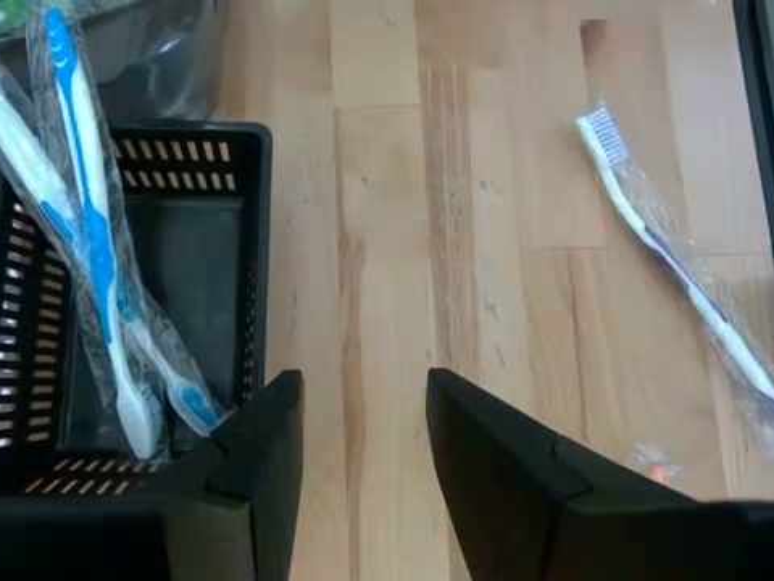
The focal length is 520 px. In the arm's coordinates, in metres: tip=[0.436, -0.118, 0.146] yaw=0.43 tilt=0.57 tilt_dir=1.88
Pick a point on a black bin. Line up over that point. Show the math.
Black bin: at (189, 259)
Where the gripper would land: (314, 399)
Offset right in the image ≈ -0.061 m
Offset up in the image ≈ 0.068 m
Image right, in the arm's axes = (cos(yaw), sin(yaw)) = (cos(0.43), sin(0.43)) = (0.909, 0.417)
Image up, in the arm's axes = (-sin(yaw), cos(yaw)) = (-0.417, 0.909)
Move = offset right × image right + offset up × image up = -0.061 × (0.909, 0.417) + 0.068 × (-0.417, 0.909) = (-0.084, 0.036) m
New position = tip + move = (0.436, -0.118) + (-0.084, 0.036) = (0.352, -0.082) m
Length of the move = √((-0.084)² + 0.036²) = 0.091 m
Already lined up (within 0.02 m)? 0.091 ≥ 0.02, so no
